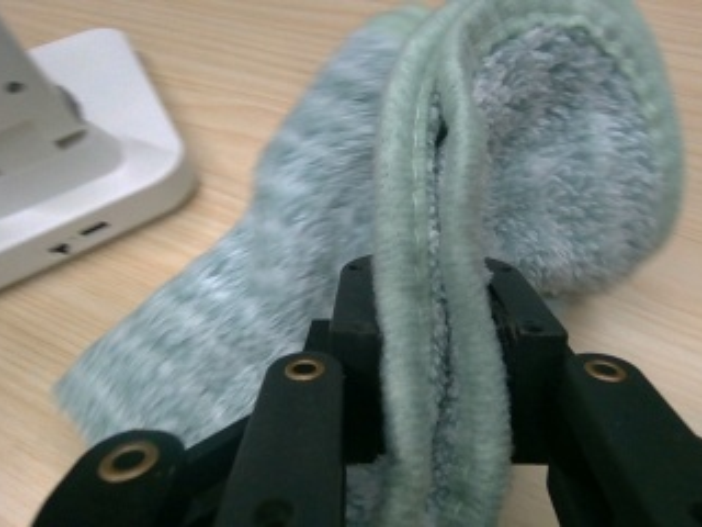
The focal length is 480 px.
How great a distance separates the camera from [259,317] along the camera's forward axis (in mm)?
127

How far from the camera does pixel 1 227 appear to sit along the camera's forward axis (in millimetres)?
164

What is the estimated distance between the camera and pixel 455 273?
7.5 centimetres

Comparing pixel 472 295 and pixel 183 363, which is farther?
pixel 183 363

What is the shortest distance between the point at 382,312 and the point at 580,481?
36 millimetres

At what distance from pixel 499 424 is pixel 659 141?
61mm

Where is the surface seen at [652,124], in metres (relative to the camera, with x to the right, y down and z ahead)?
(0.056, -0.026, 0.085)

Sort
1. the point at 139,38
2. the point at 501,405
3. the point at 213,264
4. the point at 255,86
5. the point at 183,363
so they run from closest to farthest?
the point at 501,405
the point at 183,363
the point at 213,264
the point at 255,86
the point at 139,38

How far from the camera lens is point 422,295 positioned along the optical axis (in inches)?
2.91

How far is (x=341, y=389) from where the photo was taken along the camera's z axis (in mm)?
64

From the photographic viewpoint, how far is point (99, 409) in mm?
116

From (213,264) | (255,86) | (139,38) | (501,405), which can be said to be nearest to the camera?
(501,405)

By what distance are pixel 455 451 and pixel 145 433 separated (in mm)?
46

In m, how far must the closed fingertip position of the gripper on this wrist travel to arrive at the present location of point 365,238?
0.020

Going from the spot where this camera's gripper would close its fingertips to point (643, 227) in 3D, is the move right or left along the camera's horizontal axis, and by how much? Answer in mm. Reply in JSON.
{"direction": "right", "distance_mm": 43}

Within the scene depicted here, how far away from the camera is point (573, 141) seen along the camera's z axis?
8.9 cm

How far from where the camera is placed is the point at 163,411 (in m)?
0.113

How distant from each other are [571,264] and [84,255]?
0.160 metres

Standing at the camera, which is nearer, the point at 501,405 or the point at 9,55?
the point at 501,405

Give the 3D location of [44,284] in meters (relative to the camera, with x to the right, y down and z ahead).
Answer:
(-0.104, 0.007, 0.169)

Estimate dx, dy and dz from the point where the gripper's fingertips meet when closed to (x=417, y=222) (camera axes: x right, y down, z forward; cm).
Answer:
(-0.6, -1.3, -3.7)

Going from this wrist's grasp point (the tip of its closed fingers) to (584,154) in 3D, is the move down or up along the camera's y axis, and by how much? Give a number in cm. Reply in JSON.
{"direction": "up", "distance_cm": 2.7}

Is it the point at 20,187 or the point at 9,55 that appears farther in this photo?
the point at 20,187

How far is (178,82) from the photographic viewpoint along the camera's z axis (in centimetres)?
22.3

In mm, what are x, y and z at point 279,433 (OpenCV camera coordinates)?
(-8, 20, 57)

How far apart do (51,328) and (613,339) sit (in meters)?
0.175

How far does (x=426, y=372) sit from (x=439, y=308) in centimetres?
1.0
